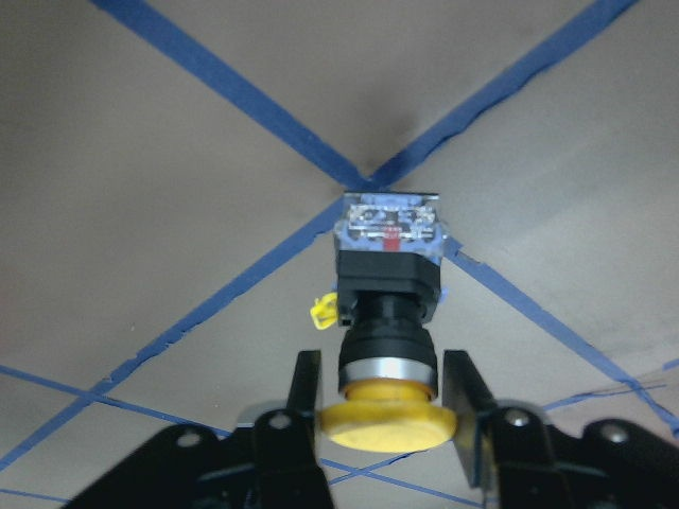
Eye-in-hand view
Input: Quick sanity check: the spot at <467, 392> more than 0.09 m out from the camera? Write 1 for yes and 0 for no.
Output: 1
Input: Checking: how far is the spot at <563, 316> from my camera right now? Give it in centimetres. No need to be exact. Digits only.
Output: 26
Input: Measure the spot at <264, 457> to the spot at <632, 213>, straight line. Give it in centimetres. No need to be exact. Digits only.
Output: 18
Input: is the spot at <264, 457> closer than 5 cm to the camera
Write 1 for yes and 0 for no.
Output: 0
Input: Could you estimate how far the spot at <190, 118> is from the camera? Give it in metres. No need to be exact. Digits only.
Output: 0.16
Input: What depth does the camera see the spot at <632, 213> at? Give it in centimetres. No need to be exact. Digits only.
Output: 20
